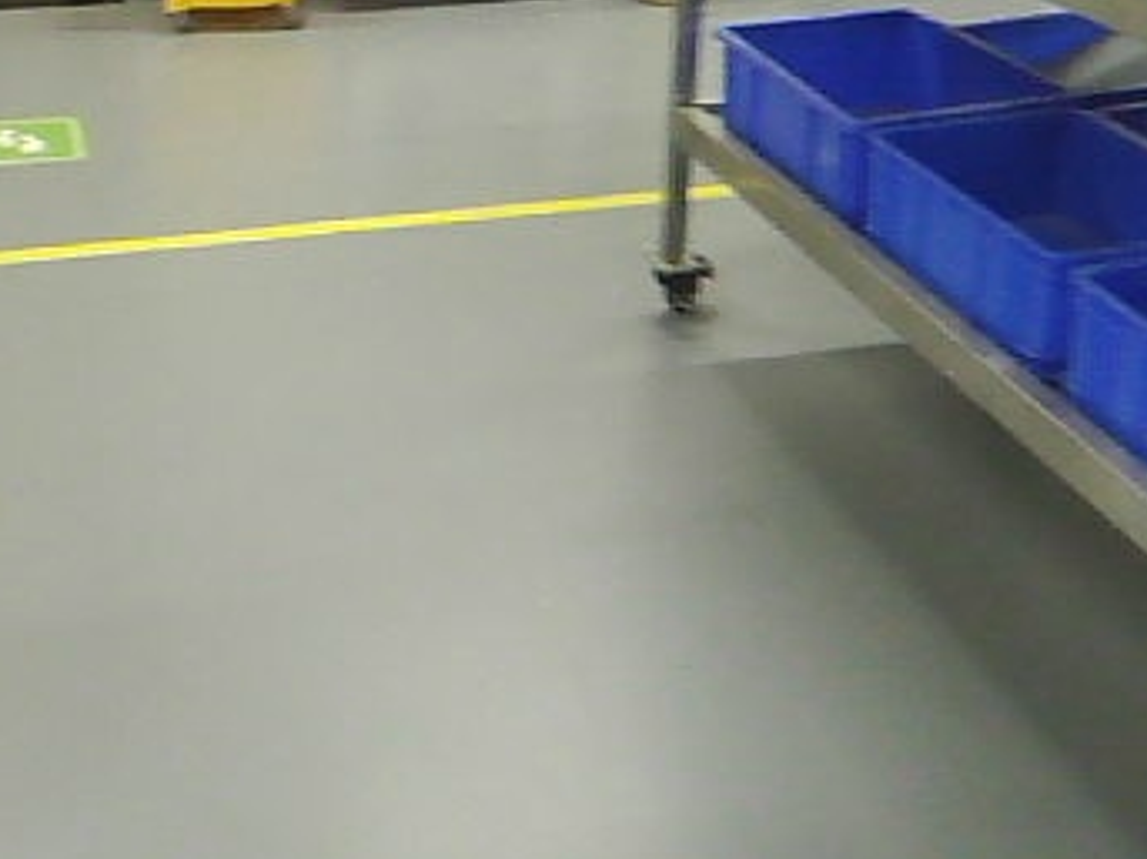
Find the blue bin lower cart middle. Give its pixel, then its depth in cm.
(1028, 198), 228.0 cm
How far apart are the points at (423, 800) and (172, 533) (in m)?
0.624
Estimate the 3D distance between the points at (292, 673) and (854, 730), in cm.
68.0
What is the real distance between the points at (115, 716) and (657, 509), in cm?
80.5
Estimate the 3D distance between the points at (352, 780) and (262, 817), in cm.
11.4
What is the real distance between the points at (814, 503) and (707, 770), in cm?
57.8
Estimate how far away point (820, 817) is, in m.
1.777
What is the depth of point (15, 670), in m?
2.053
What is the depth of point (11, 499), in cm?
231.4
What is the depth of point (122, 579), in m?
2.209
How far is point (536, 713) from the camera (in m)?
1.960
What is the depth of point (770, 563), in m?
2.167
